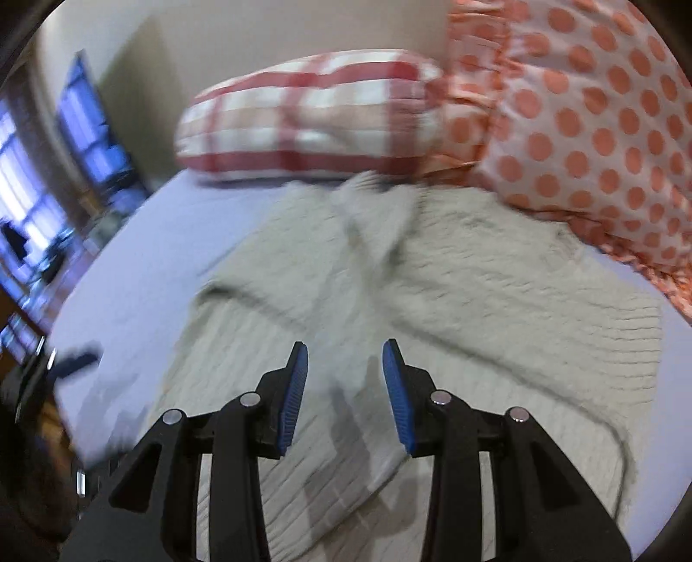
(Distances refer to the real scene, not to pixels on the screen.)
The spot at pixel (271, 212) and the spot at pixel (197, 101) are 28.2 cm apart.
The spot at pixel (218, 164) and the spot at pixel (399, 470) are 43.4 cm apart.
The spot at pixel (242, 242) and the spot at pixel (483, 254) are 26.2 cm apart.
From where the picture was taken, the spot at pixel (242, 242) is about 29.6 cm away.
